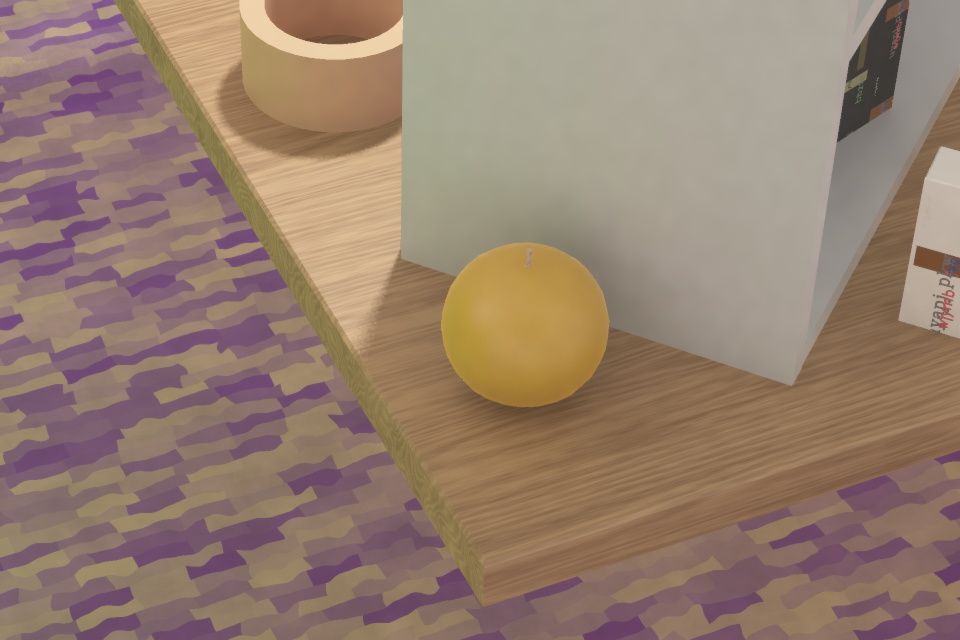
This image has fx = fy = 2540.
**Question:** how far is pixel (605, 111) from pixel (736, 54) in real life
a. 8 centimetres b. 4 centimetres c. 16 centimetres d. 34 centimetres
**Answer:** a. 8 centimetres

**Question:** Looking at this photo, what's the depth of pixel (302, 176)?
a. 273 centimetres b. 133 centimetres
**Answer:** b. 133 centimetres

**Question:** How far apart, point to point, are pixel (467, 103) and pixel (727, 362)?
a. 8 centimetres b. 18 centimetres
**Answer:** b. 18 centimetres

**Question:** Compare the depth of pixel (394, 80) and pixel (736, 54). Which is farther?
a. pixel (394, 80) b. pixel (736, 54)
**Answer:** a. pixel (394, 80)

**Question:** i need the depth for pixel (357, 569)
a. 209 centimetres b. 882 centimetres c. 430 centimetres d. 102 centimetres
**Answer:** a. 209 centimetres

